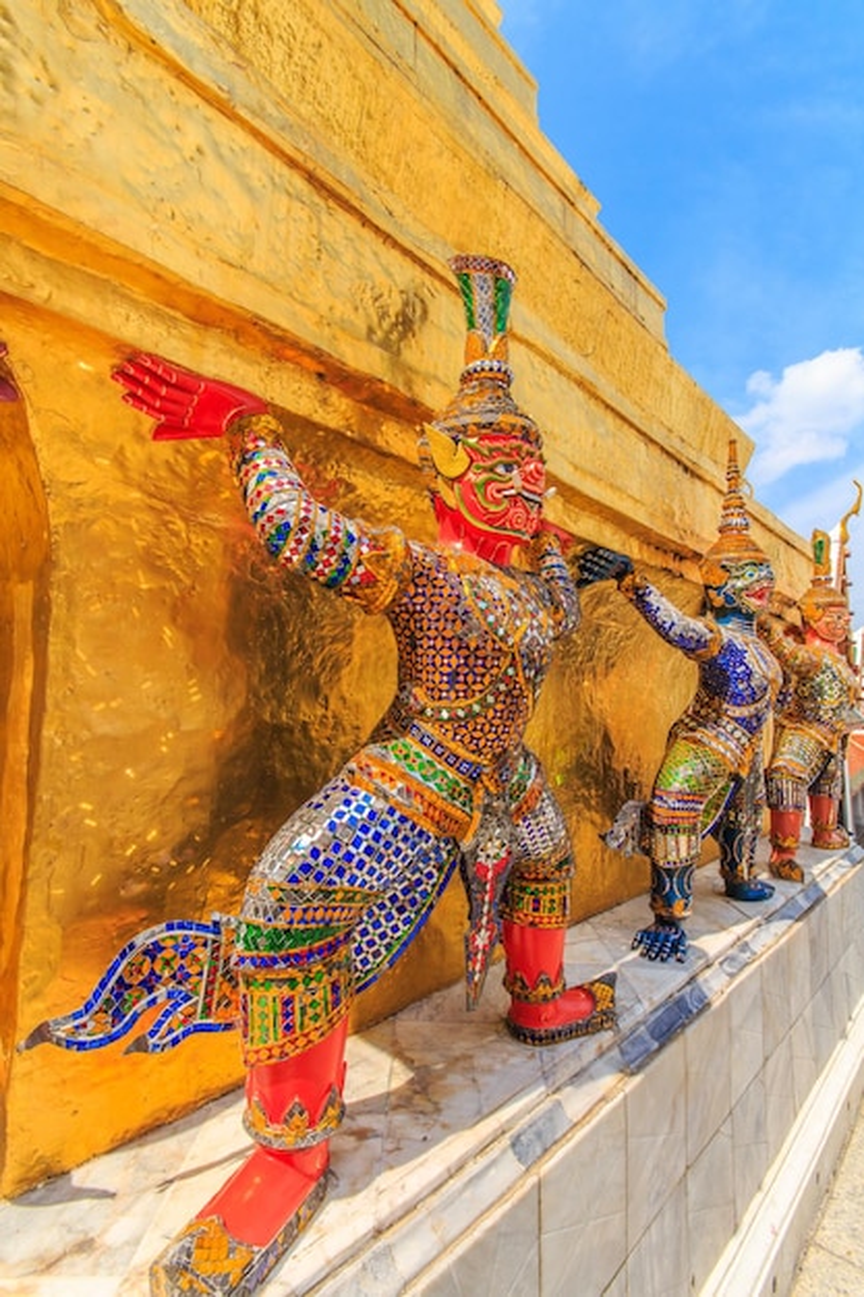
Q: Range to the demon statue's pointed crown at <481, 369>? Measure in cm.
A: 141.1 cm
